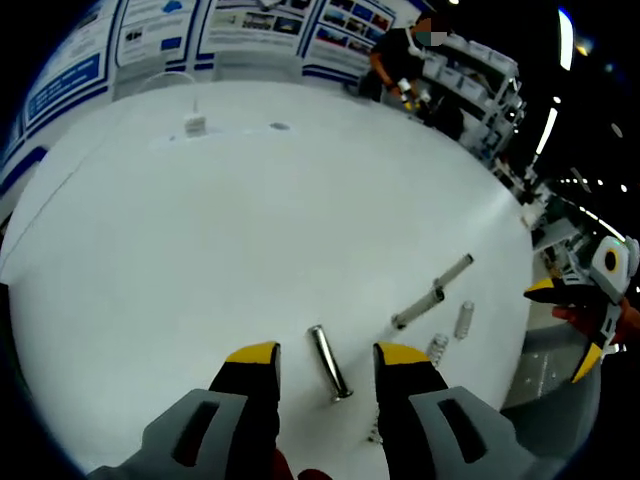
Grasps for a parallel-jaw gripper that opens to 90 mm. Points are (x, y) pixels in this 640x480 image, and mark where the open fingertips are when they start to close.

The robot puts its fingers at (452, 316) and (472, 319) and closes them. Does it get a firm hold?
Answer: No

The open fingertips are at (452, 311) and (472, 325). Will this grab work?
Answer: Yes

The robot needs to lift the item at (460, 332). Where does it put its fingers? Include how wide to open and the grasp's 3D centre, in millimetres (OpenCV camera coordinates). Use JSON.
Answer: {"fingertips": [[453, 311], [471, 327]], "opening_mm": 38, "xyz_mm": [167, 90, 203]}

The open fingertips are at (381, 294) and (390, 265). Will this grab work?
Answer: No

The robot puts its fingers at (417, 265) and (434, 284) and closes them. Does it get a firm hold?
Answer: No

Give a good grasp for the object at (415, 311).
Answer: [[391, 306], [436, 312]]

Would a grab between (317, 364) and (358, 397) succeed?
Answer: No

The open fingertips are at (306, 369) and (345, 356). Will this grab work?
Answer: Yes

